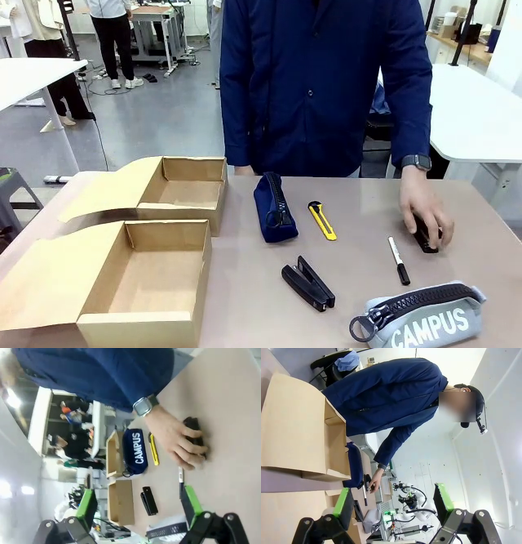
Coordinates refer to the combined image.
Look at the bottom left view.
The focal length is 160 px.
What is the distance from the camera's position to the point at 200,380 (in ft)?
1.271

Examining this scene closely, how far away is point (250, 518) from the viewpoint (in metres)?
0.223

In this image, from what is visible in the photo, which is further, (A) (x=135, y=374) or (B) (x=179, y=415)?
(B) (x=179, y=415)

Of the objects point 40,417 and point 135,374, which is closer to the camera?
point 135,374

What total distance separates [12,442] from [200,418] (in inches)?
147.17

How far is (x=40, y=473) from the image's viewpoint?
5.308m

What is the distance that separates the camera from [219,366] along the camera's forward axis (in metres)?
0.320

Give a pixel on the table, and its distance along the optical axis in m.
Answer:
(236, 406), 0.282 m

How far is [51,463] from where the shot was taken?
5.726 meters

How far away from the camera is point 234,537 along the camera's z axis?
7.7cm

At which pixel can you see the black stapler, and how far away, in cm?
[148, 502], 58.4 cm

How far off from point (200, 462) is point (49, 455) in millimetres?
6283

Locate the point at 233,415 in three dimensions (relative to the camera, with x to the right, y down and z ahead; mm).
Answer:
(224, -68, 290)

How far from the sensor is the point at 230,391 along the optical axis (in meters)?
0.297

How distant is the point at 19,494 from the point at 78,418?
3.129 m

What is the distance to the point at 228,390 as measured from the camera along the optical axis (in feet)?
0.990

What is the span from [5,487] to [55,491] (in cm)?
313.7

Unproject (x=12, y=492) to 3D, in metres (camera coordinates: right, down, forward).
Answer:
(-2.537, 0.975, 2.618)

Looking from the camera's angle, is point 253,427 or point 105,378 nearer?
point 253,427
